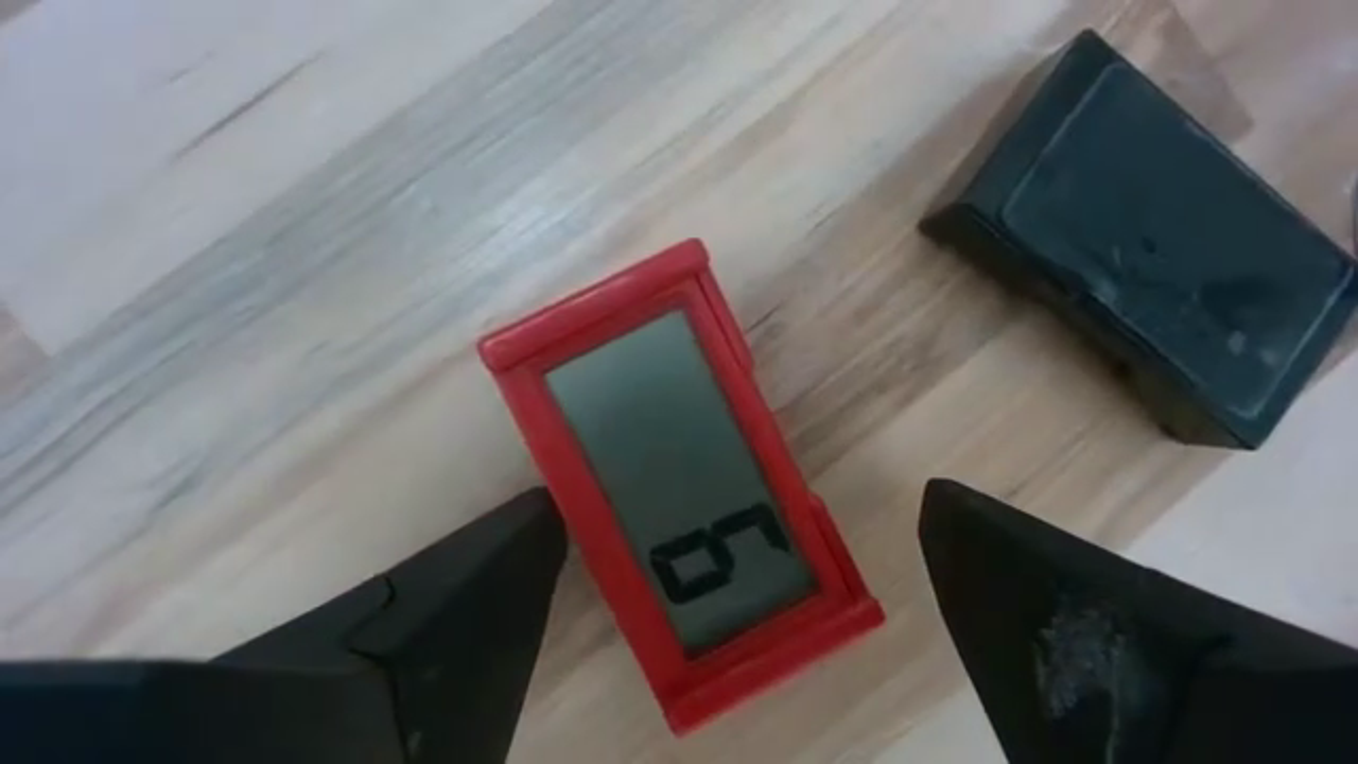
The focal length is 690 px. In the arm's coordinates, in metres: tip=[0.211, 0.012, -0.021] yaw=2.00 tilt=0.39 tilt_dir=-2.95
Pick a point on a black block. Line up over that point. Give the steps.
Black block: pixel (1106, 209)
Going straight down, the gripper lands at: (747, 509)
Gap right in the picture ≈ 0.046 m
Gap up in the picture ≈ 0.043 m
Picture right, in the arm's axes = (cos(yaw), sin(yaw)) = (cos(2.00), sin(2.00)) = (-0.416, 0.909)
Picture up, in the arm's axes = (-sin(yaw), cos(yaw)) = (-0.909, -0.416)
Move = gap right × picture right + gap up × picture up = 0.046 × (-0.416, 0.909) + 0.043 × (-0.909, -0.416) = (-0.058, 0.024) m
Goal = tip + move = (0.211, 0.012) + (-0.058, 0.024) = (0.153, 0.036) m
Length of the move = √((-0.058)² + 0.024²) = 0.063 m
Already lined up (within 0.02 m)? 0.063 ≥ 0.02, so no
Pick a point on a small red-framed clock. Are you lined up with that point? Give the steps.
Small red-framed clock: pixel (690, 552)
Going straight down, the gripper lands at: (747, 509)
Gap right in the picture ≈ -0.011 m
Gap up in the picture ≈ -0.004 m
Picture right, in the arm's axes = (cos(yaw), sin(yaw)) = (cos(2.00), sin(2.00)) = (-0.416, 0.909)
Picture up, in the arm's axes = (-sin(yaw), cos(yaw)) = (-0.909, -0.416)
Move = gap right × picture right + gap up × picture up = -0.011 × (-0.416, 0.909) + (-0.004) × (-0.909, -0.416) = (0.008, -0.008) m
Goal = tip + move = (0.211, 0.012) + (0.008, -0.008) = (0.219, 0.004) m
Length of the move = √(0.008² + (-0.008)²) = 0.011 m
Lined up (within 0.02 m)? 0.011 < 0.02, so yes
